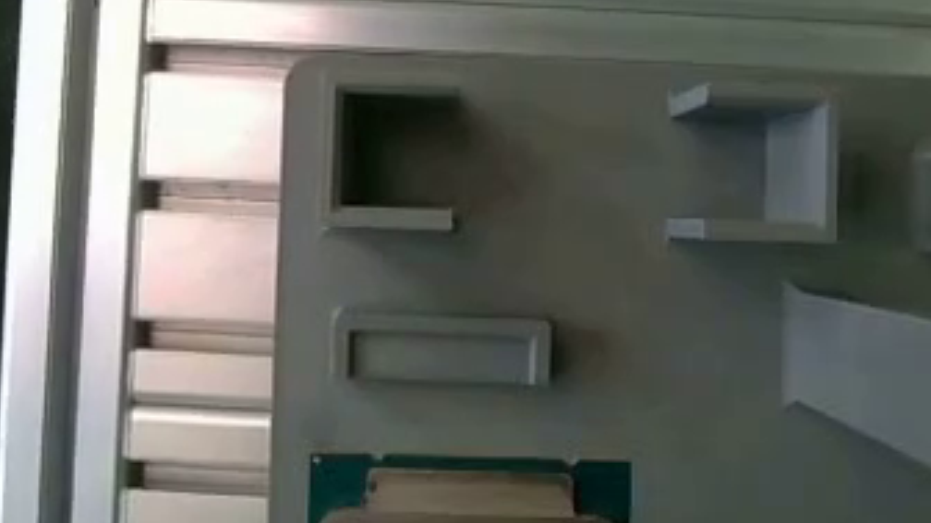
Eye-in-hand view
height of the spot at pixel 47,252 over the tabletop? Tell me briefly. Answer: The spot at pixel 47,252 is 0.0 centimetres above the tabletop.
